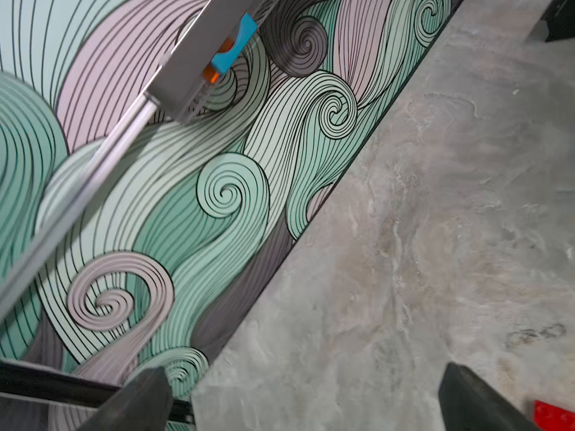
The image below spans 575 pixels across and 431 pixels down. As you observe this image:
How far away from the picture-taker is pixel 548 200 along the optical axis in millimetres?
339

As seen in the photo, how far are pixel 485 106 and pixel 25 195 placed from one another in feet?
2.497

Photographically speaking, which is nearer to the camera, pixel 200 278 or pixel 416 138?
pixel 416 138

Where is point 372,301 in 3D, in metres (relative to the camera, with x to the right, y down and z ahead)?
(0.135, 0.128, 0.448)

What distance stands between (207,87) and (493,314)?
0.456 metres

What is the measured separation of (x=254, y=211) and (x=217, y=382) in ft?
1.145

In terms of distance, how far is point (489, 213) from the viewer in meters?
0.383

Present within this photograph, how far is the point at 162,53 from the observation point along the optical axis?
48.7cm

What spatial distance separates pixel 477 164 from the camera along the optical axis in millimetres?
432

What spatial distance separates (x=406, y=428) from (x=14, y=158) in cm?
64.9

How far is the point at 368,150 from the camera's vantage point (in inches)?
25.24

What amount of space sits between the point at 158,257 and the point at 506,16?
81.5 centimetres

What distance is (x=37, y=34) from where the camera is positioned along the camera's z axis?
42.9cm

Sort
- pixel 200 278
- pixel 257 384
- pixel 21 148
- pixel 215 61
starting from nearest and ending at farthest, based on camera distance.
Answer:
1. pixel 215 61
2. pixel 21 148
3. pixel 257 384
4. pixel 200 278

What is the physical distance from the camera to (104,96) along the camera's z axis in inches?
18.78

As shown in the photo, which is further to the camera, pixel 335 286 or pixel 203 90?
pixel 335 286

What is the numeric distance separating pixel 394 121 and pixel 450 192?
24.6cm

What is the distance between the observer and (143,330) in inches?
23.82

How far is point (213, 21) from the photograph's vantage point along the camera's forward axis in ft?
1.216

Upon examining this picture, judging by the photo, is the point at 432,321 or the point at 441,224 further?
the point at 441,224

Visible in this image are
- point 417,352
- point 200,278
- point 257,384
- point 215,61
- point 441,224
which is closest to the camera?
point 417,352

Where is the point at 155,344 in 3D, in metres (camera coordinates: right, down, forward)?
(-0.277, 0.255, 0.624)

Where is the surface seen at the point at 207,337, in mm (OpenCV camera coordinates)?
(-182, 261, 668)
